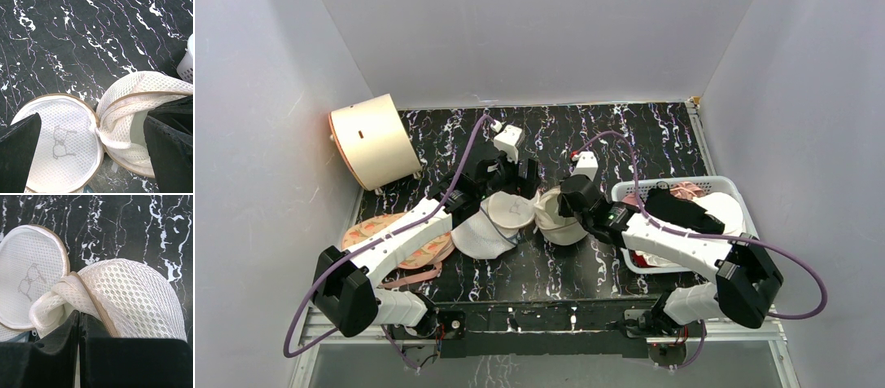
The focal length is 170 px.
<question>For this photo, is point <61, 221> or point <10, 255> closer to the camera?
A) point <10, 255> B) point <61, 221></question>
<answer>A</answer>
<question>What depth does the camera see point <35, 235> at?
A) 24.8 cm B) 7.9 cm C) 14.0 cm</question>
<answer>A</answer>
<question>how far away is point <35, 235> from point <61, 221>
A) 5.5 cm B) 8.4 cm</question>
<answer>B</answer>
<question>In the actual world, point <11, 252> is how far from point <9, 304>?
A) 8.2 cm B) 13.6 cm</question>
<answer>A</answer>
<question>How far does the camera sit from point <73, 280>?
A) 14.0 cm B) 20.5 cm</question>
<answer>A</answer>
<question>Please report the distance between the lens and point <182, 269>.
A) 14.1 cm B) 26.3 cm</question>
<answer>B</answer>
